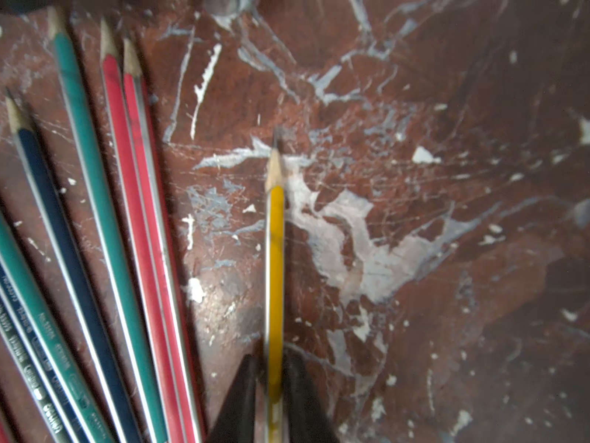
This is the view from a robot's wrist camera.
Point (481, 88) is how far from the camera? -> 3.3 inches
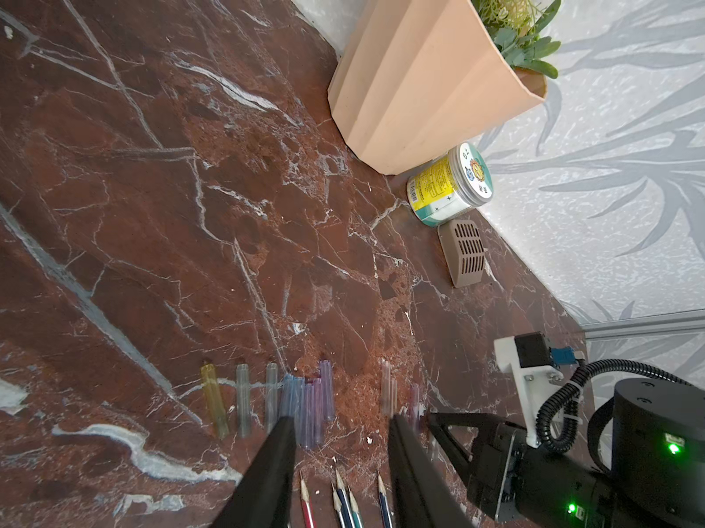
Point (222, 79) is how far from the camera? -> 11.2 inches
